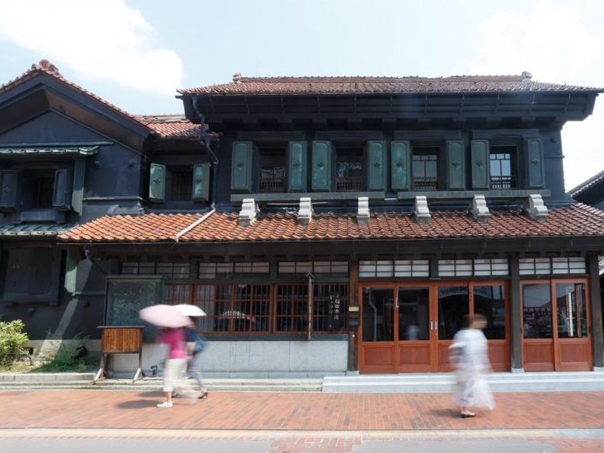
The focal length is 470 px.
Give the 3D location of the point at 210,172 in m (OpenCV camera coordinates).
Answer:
(-2.78, -1.65, 14.40)

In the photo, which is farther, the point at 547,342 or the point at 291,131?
the point at 291,131

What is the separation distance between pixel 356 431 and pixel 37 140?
13.4 metres

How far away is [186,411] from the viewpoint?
28.6 feet

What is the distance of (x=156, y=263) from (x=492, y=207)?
9.44 meters

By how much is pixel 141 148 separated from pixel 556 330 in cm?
1281

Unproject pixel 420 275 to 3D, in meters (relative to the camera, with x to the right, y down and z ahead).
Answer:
(3.05, 1.26, 12.07)

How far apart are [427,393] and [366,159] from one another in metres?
6.65

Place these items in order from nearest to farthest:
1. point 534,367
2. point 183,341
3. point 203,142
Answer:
1. point 183,341
2. point 534,367
3. point 203,142

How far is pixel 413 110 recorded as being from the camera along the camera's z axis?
43.9 feet

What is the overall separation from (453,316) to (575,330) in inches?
122

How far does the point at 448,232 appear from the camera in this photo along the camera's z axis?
11278 mm

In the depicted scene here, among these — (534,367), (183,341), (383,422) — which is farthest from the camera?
(534,367)

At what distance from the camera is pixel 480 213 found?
12206mm

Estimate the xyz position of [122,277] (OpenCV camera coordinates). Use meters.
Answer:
(-4.63, 1.32, 12.19)

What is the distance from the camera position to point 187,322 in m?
9.43

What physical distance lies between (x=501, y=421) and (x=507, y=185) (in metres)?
8.07

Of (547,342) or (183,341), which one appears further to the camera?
(547,342)

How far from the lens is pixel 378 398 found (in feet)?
32.0

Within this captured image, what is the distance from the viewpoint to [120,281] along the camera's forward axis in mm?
12195

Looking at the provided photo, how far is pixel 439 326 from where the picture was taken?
39.4 feet

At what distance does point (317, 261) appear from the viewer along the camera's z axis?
12191mm

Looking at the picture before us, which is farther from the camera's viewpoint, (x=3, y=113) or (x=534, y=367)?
(x=3, y=113)
